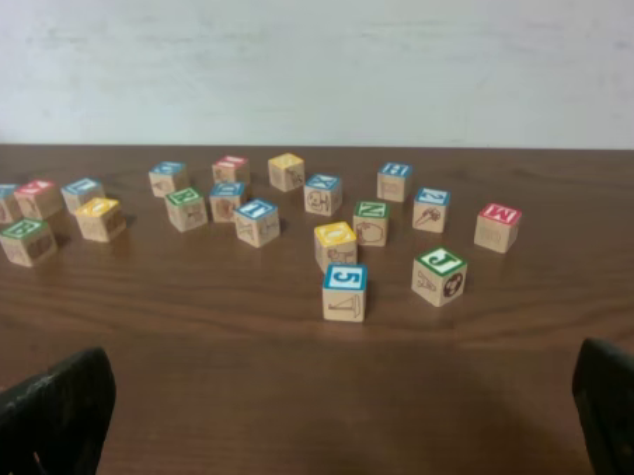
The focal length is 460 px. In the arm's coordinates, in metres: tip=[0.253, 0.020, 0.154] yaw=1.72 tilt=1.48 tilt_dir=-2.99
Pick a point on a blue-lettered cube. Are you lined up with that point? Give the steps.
Blue-lettered cube: pixel (257, 216)
Going straight down, the gripper lands: below the image
Offset right in the image ≈ -0.078 m
Offset up in the image ≈ 0.294 m
Image right, in the arm's axes = (cos(yaw), sin(yaw)) = (cos(1.72), sin(1.72)) = (-0.149, 0.989)
Image up, in the arm's axes = (-sin(yaw), cos(yaw)) = (-0.989, -0.149)
Move = offset right · image right + offset up · image up = -0.078 · (-0.149, 0.989) + 0.294 · (-0.989, -0.149) = (-0.279, -0.121) m
New position = tip + move = (0.253, 0.020) + (-0.279, -0.121) = (-0.026, -0.101) m
Distance to move = √((-0.279)² + (-0.121)²) = 0.304 m
Lined up (within 0.02 m)? 0.304 ≥ 0.02, so no
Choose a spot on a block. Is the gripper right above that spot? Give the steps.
Block: pixel (441, 266)
Going straight down, the gripper lands: below the image
Offset right in the image ≈ 0.073 m
Offset up in the image ≈ 0.218 m
Image right, in the arm's axes = (cos(yaw), sin(yaw)) = (cos(1.72), sin(1.72)) = (-0.149, 0.989)
Image up, in the arm's axes = (-sin(yaw), cos(yaw)) = (-0.989, -0.149)
Move = offset right · image right + offset up · image up = 0.073 · (-0.149, 0.989) + 0.218 · (-0.989, -0.149) = (-0.226, 0.040) m
New position = tip + move = (0.253, 0.020) + (-0.226, 0.040) = (0.027, 0.060) m
Distance to move = √((-0.226)² + 0.040²) = 0.230 m
Lined up (within 0.02 m)? 0.230 ≥ 0.02, so no
